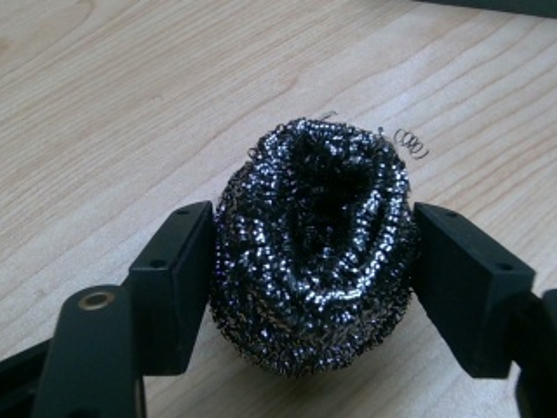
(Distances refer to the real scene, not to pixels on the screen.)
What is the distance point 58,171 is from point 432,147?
141mm

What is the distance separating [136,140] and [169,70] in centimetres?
3.5

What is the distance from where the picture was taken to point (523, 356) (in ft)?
0.215

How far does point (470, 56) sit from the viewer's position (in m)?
0.155

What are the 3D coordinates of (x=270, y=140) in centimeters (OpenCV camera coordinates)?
(-0.2, -1.6, 8.8)

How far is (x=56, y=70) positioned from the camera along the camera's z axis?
15.8 centimetres

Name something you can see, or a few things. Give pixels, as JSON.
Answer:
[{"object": "dark steel wool scourer", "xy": [312, 253]}]

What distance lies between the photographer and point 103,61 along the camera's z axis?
159 millimetres

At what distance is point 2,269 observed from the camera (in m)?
0.128

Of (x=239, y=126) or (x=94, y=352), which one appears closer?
(x=94, y=352)

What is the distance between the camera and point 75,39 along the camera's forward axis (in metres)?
0.164

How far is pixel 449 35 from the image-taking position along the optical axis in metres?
0.159

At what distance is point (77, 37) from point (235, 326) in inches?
5.97

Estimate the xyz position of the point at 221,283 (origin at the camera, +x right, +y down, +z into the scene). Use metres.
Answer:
(-0.013, 0.017, 0.086)

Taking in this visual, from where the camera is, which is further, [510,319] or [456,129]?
[456,129]

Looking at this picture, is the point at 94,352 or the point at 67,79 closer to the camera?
the point at 94,352

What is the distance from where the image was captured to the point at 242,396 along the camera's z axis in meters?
0.113
